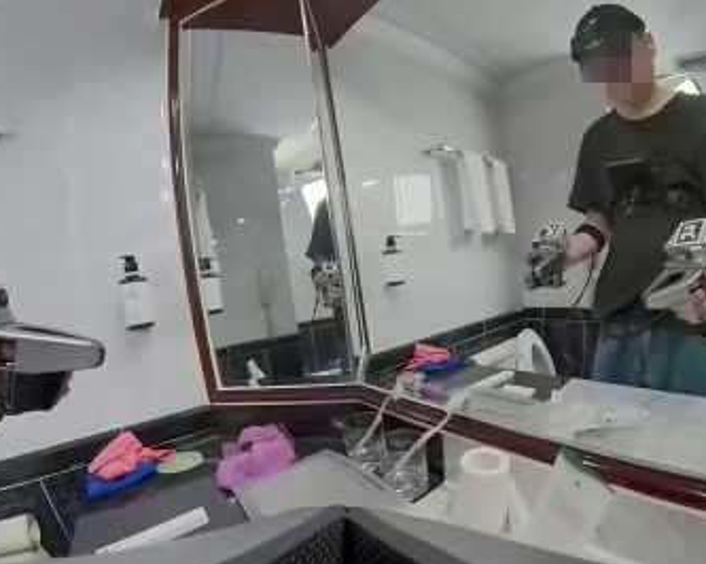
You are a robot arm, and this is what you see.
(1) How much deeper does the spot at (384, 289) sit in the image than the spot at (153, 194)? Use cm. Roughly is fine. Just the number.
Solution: 39
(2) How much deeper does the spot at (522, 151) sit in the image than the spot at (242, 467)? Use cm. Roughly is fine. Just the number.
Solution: 108
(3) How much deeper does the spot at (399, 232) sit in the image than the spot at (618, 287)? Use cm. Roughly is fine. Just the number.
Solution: 44
